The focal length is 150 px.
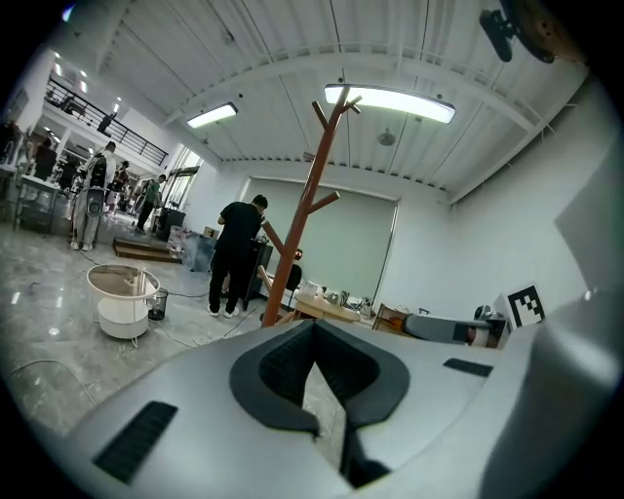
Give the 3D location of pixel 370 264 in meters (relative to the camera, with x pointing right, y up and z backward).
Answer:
(1.047, -0.274, -2.504)

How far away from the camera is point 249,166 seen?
3177mm

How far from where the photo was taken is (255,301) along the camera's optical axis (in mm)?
2461

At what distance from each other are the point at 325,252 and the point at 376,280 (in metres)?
1.05

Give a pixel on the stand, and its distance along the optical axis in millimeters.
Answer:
(297, 234), 348 millimeters

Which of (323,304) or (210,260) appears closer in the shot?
(323,304)

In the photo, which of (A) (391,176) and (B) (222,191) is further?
(B) (222,191)

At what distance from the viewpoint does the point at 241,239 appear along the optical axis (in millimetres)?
1598

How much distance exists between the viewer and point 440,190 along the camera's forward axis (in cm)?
212.9

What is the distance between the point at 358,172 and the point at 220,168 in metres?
3.65

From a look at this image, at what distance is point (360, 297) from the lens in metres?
2.48

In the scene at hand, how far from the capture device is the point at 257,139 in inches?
91.87

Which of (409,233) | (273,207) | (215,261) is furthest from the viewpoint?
(273,207)

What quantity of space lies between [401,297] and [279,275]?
8.316ft

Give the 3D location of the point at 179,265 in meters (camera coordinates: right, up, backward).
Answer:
(-2.805, -0.349, -2.506)

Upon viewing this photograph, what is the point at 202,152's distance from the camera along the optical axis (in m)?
2.75

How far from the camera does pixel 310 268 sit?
2.75 meters

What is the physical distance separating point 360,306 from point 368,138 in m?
2.60
